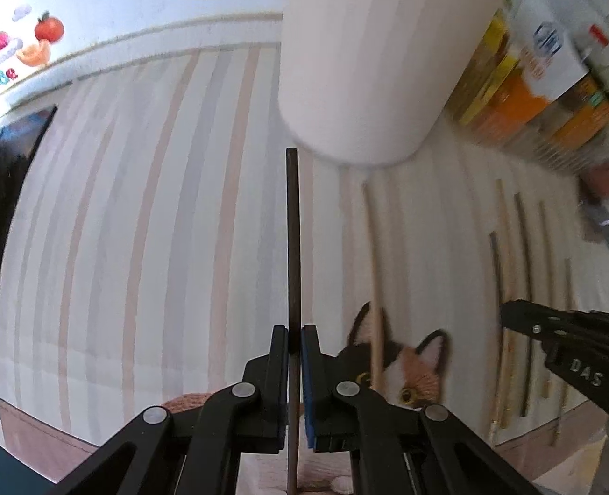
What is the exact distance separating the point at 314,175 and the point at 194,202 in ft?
0.377

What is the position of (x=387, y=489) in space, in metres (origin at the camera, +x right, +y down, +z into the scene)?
(0.017, 0.048, 0.040)

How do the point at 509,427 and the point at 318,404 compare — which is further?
the point at 509,427

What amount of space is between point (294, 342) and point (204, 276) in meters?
0.142

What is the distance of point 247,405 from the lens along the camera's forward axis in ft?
0.227

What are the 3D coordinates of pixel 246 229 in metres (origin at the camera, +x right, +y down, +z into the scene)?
(-0.050, -0.015, 0.245)

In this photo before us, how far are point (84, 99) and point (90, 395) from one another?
14.59 inches

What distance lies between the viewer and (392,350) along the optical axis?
0.739 ft

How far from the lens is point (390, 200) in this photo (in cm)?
27.3

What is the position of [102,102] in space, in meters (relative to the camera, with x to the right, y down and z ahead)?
(-0.262, -0.194, 0.270)

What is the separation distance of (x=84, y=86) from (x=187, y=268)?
0.340m

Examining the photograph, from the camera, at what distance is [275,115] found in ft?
0.921

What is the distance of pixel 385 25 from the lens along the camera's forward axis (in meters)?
0.126

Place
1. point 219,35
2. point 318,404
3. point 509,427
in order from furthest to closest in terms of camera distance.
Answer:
point 219,35 > point 509,427 > point 318,404

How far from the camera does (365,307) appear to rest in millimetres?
231

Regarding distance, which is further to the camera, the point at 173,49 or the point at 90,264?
the point at 173,49

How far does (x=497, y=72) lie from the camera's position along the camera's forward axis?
195 millimetres

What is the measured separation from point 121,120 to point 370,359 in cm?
36.8

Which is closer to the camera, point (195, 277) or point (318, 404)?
point (318, 404)

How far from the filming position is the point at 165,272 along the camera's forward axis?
0.230 meters

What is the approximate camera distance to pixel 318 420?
2.65 inches

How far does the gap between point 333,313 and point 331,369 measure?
0.139 metres

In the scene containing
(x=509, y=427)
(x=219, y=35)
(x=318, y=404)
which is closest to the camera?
(x=318, y=404)
